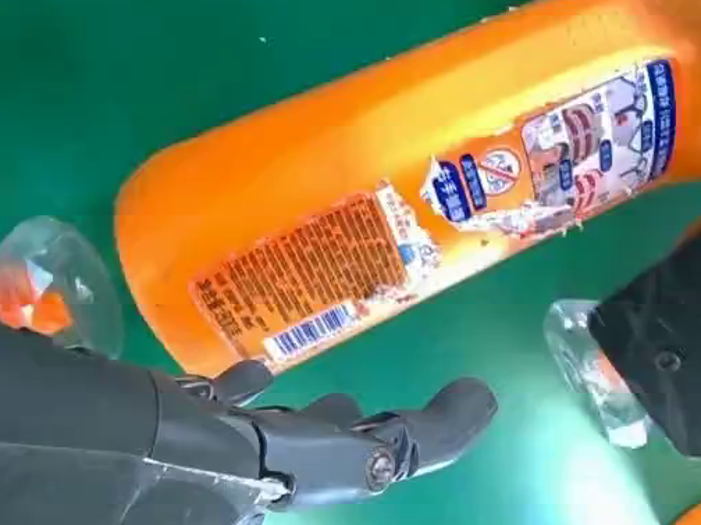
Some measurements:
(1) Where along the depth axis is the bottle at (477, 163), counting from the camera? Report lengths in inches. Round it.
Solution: 7 inches
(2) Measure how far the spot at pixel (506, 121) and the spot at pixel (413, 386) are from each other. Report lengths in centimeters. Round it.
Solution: 19 centimeters
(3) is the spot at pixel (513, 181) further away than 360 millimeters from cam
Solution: no
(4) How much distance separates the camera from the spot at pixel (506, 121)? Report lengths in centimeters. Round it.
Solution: 18 centimeters
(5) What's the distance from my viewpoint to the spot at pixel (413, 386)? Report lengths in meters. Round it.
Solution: 0.34 meters
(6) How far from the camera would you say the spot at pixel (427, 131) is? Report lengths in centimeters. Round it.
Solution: 18 centimeters
